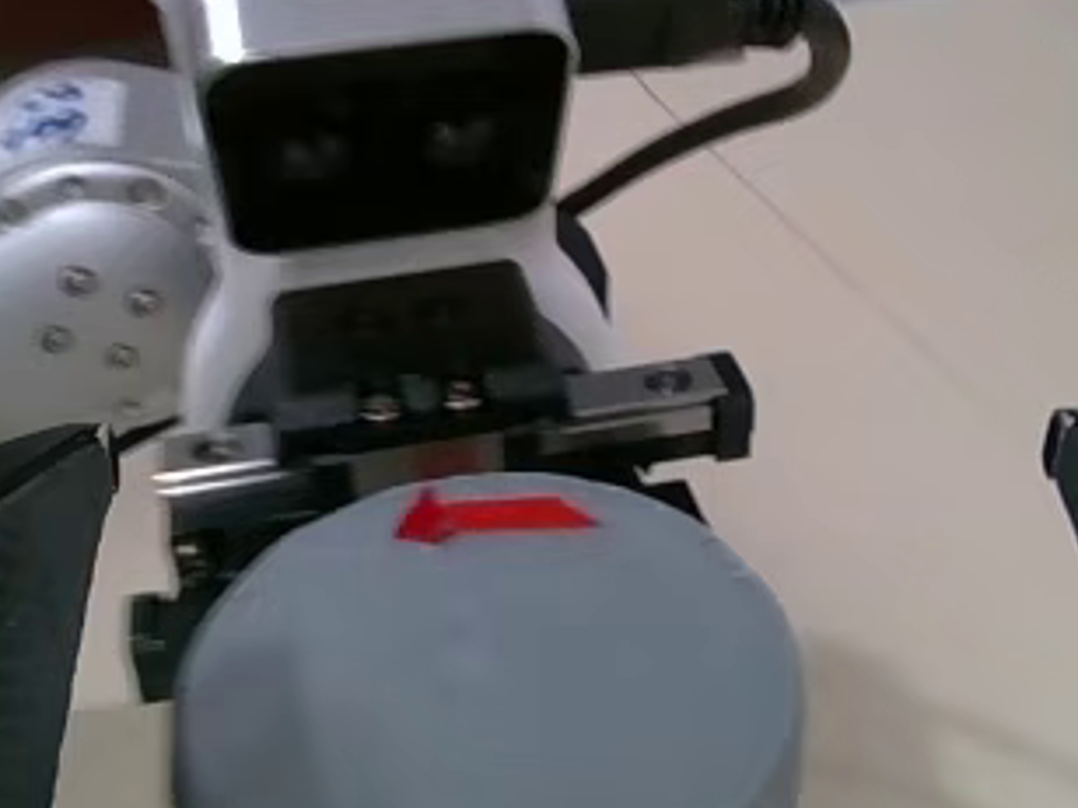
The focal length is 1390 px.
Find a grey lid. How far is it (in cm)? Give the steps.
Position in the image: (491, 764)
Edges: (180, 734), (799, 734)
Apparent size = 799 − 180 = 619 px
True size ≈ 4.7 cm
Distance from the camera = focal length × true size ÷ apparent size = 1390 × 4.7 ÷ 619 = 10.6 cm
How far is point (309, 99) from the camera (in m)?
0.145
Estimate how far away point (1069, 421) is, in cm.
10.2
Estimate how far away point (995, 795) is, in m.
0.353
